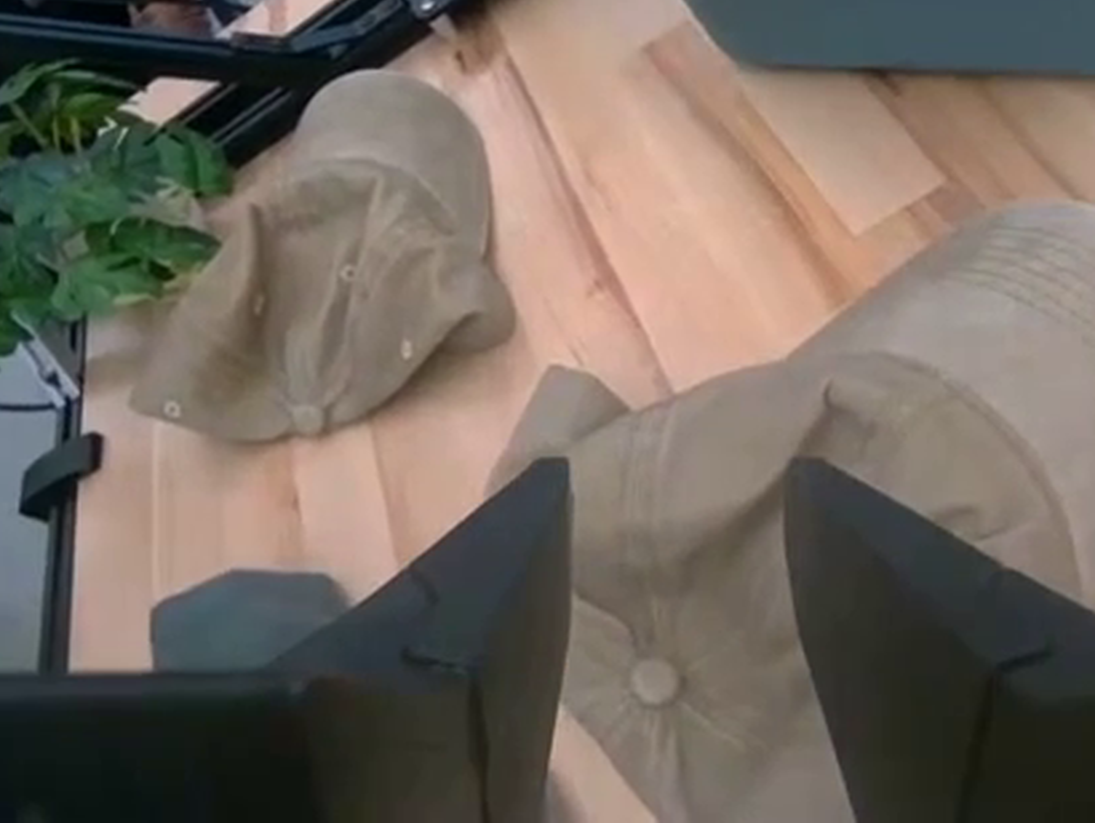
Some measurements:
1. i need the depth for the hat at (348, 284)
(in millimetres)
~405 mm
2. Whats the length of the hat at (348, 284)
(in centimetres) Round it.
~20 cm
